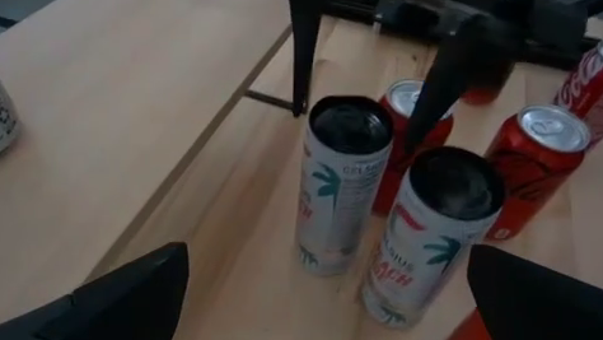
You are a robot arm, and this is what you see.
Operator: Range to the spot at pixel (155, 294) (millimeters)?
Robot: 85 mm
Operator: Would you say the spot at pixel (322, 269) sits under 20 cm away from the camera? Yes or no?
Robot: no
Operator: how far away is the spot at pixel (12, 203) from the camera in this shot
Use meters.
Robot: 0.214 m
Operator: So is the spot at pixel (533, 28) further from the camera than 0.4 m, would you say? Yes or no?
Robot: no
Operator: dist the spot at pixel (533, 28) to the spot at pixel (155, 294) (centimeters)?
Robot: 21.6 cm
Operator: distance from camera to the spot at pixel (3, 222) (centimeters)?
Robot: 20.6 cm
